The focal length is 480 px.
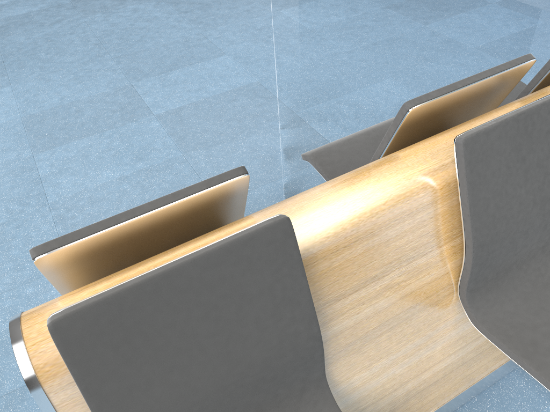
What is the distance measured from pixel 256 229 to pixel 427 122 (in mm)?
719

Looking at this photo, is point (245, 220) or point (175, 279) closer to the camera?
point (175, 279)

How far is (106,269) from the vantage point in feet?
3.76

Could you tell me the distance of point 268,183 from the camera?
2438 mm

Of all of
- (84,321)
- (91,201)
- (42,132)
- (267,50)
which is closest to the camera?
(84,321)

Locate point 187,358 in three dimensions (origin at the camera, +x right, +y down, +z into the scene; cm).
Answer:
(-18, 30, 95)

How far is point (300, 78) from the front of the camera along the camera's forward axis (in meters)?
3.22

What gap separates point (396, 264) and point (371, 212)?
0.58 feet

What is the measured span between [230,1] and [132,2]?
37.5 inches

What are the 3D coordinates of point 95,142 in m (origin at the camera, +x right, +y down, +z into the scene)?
(-1.06, -0.38, 2.81)

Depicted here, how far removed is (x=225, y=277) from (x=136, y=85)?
2689mm

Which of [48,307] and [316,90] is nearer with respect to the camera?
[48,307]

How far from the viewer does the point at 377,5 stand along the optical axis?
13.3 ft

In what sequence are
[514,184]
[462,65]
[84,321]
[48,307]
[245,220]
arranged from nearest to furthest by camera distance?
1. [84,321]
2. [48,307]
3. [245,220]
4. [514,184]
5. [462,65]

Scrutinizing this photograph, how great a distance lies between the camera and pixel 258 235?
0.95 m

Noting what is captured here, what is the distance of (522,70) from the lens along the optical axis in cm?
143

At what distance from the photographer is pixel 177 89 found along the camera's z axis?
3.21 metres

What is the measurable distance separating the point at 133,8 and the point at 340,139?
3.25 m

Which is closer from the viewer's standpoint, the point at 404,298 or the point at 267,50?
the point at 404,298

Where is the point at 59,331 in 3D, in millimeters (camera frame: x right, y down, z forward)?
(-375, 218, 829)

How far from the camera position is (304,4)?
13.8 feet

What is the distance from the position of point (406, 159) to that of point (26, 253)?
1785 mm

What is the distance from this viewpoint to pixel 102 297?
0.85m
